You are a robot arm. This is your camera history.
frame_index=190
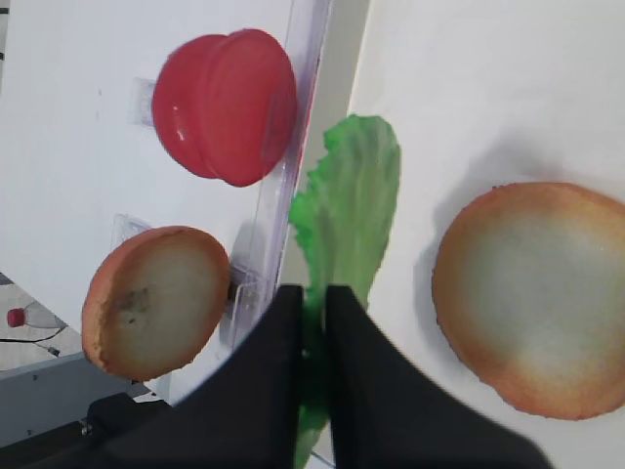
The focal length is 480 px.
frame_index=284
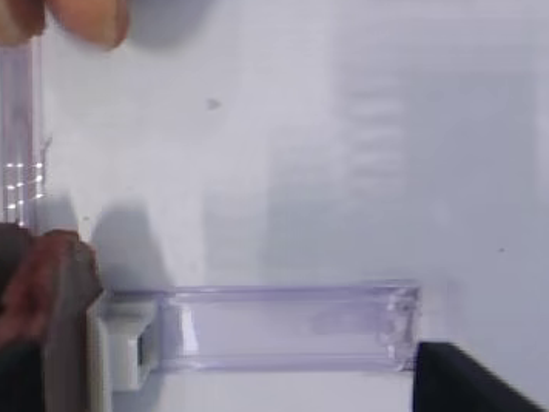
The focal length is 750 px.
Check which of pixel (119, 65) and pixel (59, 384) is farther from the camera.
Pixel (119, 65) is further away.
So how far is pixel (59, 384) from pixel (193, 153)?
It's about 108 mm.
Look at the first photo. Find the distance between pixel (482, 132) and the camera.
Depth: 234 mm.
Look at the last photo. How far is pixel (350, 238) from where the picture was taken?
That's 299 mm.
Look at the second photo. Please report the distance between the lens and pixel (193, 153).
Depth: 294 mm.
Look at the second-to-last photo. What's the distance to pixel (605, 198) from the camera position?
Roughly 196 mm.
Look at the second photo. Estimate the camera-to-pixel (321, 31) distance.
I'd say 291 mm.
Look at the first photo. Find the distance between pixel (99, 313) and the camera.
That's 250 mm.
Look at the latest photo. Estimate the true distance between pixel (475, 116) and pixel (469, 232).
Looks like 45 mm.
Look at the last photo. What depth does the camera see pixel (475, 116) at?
296 mm or so.
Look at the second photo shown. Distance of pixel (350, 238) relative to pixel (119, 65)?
112 mm or so.
